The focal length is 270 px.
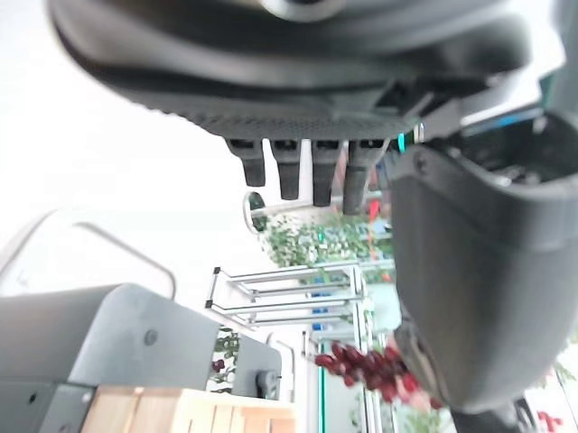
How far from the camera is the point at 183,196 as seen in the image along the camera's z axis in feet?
3.72

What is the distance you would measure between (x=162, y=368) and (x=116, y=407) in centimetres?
13.2

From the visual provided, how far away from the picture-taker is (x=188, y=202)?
1.15 meters

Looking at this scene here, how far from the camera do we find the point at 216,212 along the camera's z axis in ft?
4.38

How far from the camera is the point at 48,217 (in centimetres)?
64.6

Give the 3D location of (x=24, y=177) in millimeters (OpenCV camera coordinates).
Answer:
(-637, -109, 635)

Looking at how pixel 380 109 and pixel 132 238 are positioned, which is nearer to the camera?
pixel 380 109

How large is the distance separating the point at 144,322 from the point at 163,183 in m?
0.73

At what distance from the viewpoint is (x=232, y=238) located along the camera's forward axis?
1.45m

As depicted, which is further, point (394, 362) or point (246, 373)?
point (246, 373)

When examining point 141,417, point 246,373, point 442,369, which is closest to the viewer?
point 442,369

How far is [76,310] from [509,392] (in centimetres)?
47.2

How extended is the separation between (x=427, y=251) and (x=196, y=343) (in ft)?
1.85

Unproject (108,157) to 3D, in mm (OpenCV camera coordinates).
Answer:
(-586, -205, 842)

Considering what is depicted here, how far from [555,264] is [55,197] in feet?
3.03

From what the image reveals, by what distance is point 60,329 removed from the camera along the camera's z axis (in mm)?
359

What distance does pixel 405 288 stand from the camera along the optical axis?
93mm

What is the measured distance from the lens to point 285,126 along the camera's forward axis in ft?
0.23

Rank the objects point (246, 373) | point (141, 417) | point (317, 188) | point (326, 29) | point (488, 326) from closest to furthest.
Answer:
point (326, 29) < point (488, 326) < point (317, 188) < point (141, 417) < point (246, 373)

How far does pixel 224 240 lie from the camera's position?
54.28 inches

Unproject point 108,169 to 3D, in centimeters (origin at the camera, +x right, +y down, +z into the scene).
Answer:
(-58.3, -16.9, 83.8)

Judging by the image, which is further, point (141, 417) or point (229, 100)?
point (141, 417)

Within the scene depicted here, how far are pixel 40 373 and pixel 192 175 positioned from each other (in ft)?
3.22
